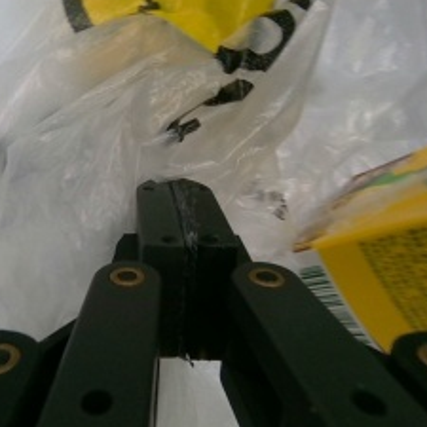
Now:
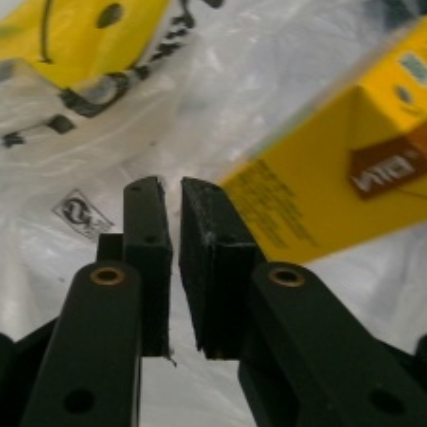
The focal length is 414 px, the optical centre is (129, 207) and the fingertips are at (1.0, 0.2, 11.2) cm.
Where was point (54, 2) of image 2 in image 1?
out of view
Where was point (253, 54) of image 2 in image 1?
[388, 21]
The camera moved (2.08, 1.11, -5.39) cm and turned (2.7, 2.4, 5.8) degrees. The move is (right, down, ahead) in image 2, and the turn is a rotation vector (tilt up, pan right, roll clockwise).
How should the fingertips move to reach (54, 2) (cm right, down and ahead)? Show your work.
Match in image 1: out of view, so can't triangulate
Depth by eye ≈ 15.8 cm
Right of the camera = (x - centre x) · depth / focal length = (54 - 129) · 15.8 / 414 = -2.9 cm
Down from the camera = (y - centre y) · depth / focal length = (2 - 207) · 15.8 / 414 = -7.8 cm
Offset = (right, down, depth) - fingertips = (-2.9, -7.8, 15.8) - (1.0, 0.2, 11.2) = (-3.9, -8.0, 4.6) cm
Between the fingers? no
